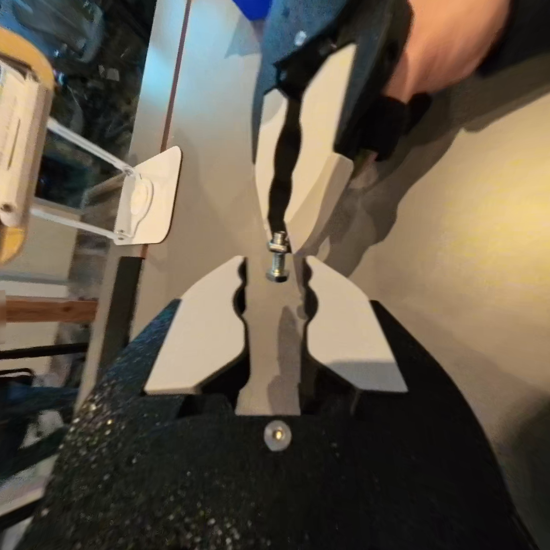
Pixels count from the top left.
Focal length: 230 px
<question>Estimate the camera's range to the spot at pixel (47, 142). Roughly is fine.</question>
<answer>Roughly 2.46 m from the viewpoint.</answer>
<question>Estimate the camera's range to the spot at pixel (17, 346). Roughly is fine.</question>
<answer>Roughly 2.72 m from the viewpoint.</answer>
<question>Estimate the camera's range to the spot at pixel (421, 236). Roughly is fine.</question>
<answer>Roughly 0.17 m from the viewpoint.</answer>
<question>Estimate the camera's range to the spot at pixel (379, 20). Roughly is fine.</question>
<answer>Roughly 0.08 m from the viewpoint.</answer>
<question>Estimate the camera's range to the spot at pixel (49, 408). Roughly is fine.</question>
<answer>Roughly 1.61 m from the viewpoint.</answer>
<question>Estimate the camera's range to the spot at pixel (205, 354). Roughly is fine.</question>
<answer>Roughly 0.07 m from the viewpoint.</answer>
